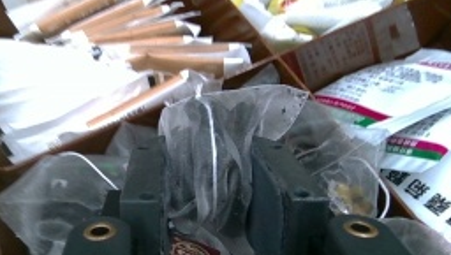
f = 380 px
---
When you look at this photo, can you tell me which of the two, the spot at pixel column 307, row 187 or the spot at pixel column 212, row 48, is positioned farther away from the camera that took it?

The spot at pixel column 212, row 48 is farther.

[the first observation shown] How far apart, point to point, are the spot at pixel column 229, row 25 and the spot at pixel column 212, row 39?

It's about 12 millimetres.

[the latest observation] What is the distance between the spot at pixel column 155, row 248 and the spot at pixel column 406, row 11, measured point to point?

Roughly 174 millimetres in a straight line.

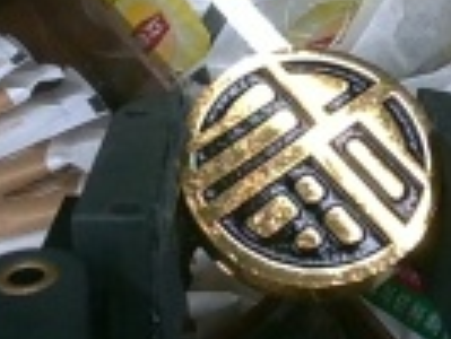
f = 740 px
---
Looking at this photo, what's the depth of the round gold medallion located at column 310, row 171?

Roughly 88 millimetres from the viewpoint.

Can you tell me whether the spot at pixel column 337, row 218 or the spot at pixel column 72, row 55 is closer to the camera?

It looks like the spot at pixel column 337, row 218 is nearer.

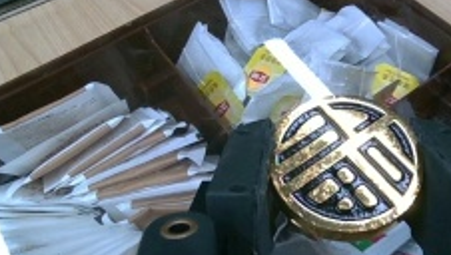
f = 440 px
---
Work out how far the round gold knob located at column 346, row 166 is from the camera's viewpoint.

Around 88 millimetres.

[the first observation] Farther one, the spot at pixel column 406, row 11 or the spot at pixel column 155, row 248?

The spot at pixel column 406, row 11, it's more distant.

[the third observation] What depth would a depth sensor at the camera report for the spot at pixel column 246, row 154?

Somewhere near 86 millimetres.

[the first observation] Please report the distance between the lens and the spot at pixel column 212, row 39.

182 millimetres.

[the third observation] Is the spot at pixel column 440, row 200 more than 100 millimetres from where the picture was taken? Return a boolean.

false

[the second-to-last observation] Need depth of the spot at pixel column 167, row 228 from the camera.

Roughly 78 millimetres.

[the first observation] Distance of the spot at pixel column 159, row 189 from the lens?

I'd estimate 76 millimetres.

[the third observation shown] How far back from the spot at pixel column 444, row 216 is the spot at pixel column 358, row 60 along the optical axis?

162 millimetres, approximately.

